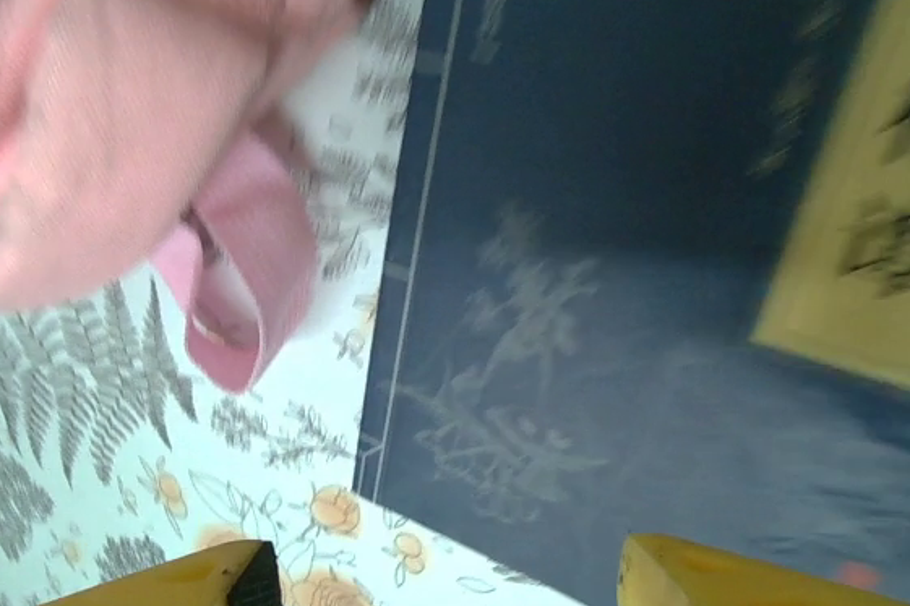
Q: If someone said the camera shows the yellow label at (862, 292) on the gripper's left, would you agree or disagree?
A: Disagree
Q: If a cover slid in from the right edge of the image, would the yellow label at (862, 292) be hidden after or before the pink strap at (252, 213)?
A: Before
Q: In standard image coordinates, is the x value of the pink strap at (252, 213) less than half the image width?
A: Yes
